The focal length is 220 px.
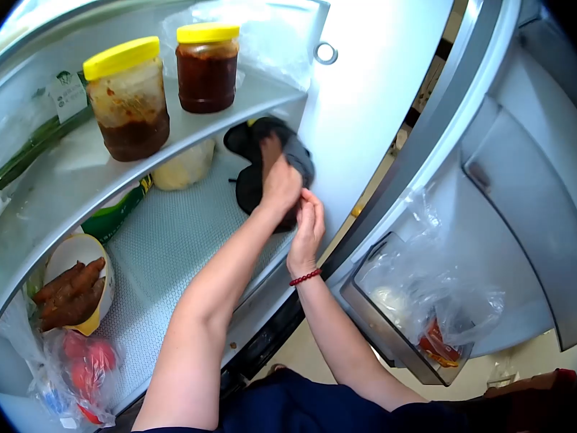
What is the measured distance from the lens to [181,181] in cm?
44.4

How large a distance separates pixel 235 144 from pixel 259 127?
0.096 metres

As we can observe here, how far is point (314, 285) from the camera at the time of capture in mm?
353

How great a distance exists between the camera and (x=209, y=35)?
154 mm

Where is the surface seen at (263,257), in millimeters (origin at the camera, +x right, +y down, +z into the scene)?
(-48, 78, 420)

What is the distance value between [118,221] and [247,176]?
29.5 cm

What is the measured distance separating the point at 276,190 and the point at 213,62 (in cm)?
22.9

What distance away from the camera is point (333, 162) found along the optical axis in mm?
379

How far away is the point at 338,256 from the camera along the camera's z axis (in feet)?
1.723

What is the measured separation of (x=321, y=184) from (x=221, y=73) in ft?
0.927

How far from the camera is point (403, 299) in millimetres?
288

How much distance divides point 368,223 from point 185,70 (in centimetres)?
37.9

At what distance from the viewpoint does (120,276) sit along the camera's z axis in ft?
1.073

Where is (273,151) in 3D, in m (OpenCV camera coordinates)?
(-0.027, -0.120, 0.396)

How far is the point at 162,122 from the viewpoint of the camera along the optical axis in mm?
168

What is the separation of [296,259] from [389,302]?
16.6 centimetres

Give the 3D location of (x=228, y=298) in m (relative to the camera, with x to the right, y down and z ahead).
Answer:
(-0.079, 0.108, 0.274)

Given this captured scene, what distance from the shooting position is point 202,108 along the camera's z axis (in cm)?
22.5
